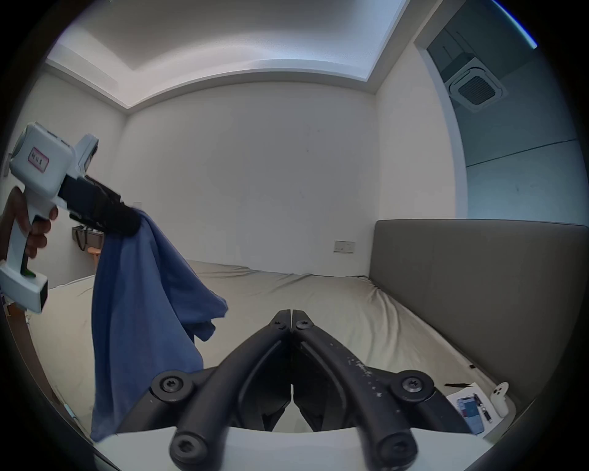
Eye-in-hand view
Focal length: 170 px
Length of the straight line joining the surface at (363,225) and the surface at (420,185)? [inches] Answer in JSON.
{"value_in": 24.6}

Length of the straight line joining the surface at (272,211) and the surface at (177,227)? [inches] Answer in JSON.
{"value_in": 37.1}

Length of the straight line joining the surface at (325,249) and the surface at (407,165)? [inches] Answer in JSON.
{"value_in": 35.7}

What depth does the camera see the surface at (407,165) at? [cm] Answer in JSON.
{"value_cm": 95.4}

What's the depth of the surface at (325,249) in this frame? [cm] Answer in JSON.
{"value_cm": 141.9}

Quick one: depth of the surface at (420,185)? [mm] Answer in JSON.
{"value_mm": 839}

